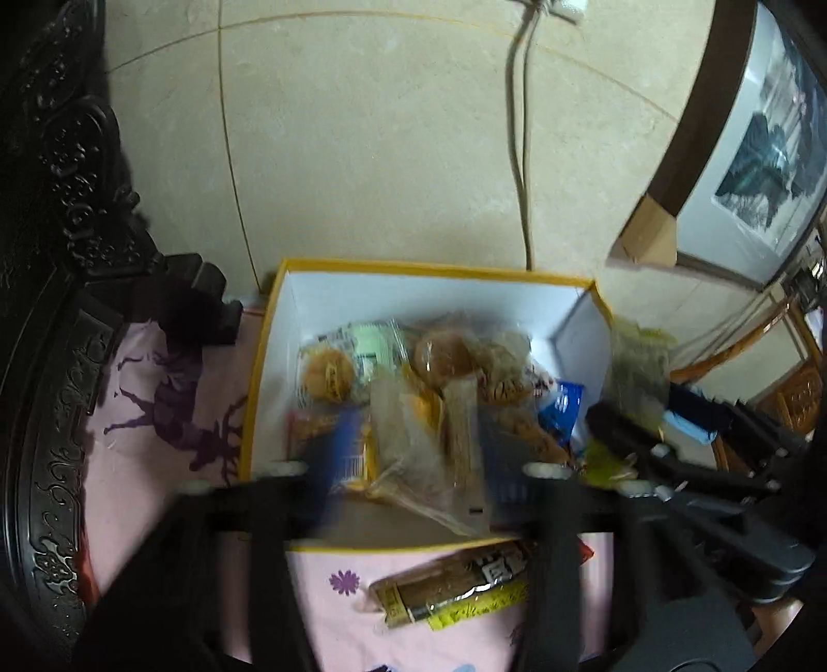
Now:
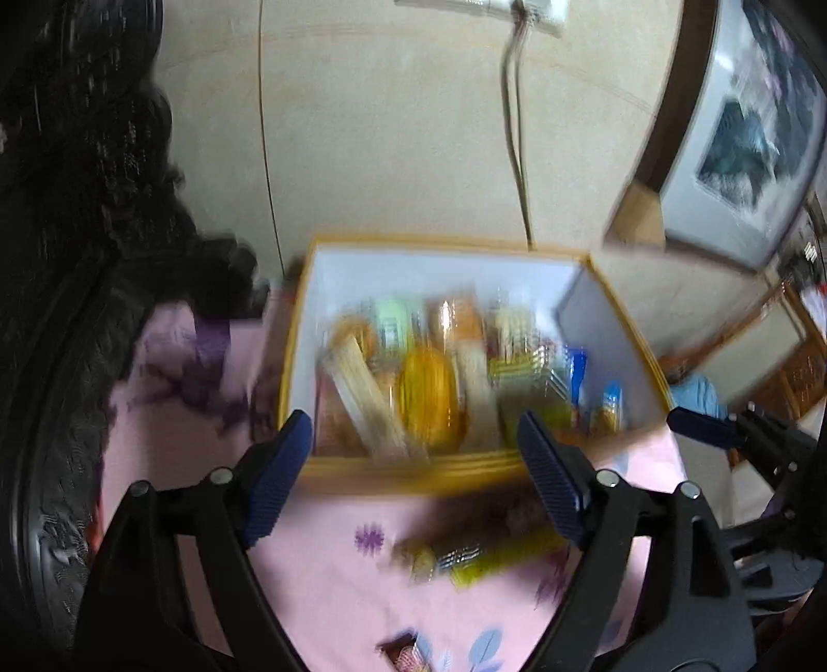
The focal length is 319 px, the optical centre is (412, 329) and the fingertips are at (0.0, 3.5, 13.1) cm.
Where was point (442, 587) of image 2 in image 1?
[417, 631]
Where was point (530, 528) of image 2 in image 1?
[506, 578]
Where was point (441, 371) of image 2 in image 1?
[423, 411]
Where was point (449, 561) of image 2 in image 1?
[423, 608]
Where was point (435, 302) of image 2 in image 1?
[419, 330]
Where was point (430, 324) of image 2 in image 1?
[412, 355]
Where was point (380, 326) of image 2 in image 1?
[358, 357]
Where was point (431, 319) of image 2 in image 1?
[414, 350]
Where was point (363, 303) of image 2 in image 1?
[340, 329]
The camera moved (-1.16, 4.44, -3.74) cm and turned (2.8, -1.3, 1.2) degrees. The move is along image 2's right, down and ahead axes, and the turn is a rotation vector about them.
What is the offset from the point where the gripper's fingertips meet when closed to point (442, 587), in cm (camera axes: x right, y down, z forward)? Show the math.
Same point in image 1: (417, 631)
Lens distortion: too large to triangulate
Depth by eye ≈ 21.1 cm
Right of the camera ≈ 2.7 cm
Down from the camera ≈ 22.7 cm
From the fingertips = (right, down, depth) - fingertips = (2.7, 22.7, 21.1) - (0.0, 3.5, 13.1) = (2.7, 19.2, 8.0) cm
Would closing now pinch that exact spot? no
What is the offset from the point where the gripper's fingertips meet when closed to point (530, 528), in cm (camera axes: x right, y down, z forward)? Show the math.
Same point in image 1: (506, 578)
Lens distortion: too large to triangulate
Depth by eye ≈ 22.1 cm
Right of the camera ≈ 10.1 cm
Down from the camera ≈ 17.1 cm
From the fingertips = (right, down, depth) - fingertips = (10.1, 17.1, 22.1) - (0.0, 3.5, 13.1) = (10.1, 13.6, 9.0) cm
Would closing now pinch that exact spot? no
